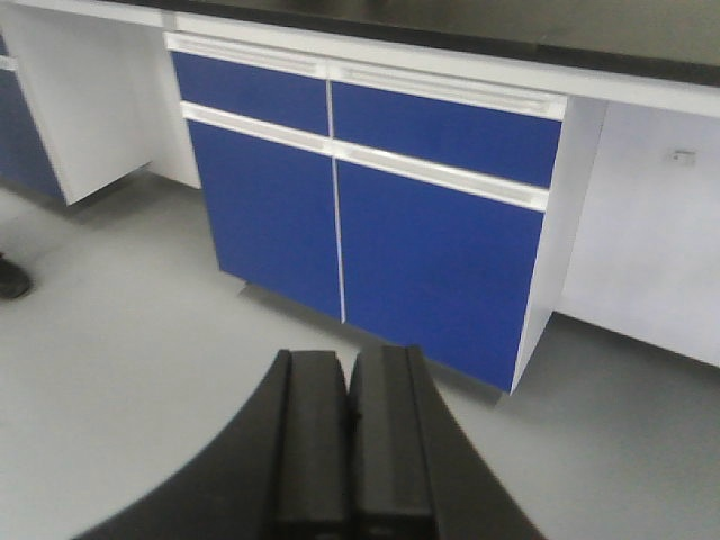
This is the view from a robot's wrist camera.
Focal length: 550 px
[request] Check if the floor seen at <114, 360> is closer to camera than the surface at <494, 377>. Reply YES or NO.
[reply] NO
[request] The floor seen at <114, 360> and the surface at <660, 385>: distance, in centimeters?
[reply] 123 centimeters
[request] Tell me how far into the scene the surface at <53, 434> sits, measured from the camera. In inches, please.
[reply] 46 inches
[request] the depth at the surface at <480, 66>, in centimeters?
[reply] 76 centimeters
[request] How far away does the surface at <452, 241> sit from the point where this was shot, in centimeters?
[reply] 97 centimeters
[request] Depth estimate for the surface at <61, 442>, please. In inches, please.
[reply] 45 inches
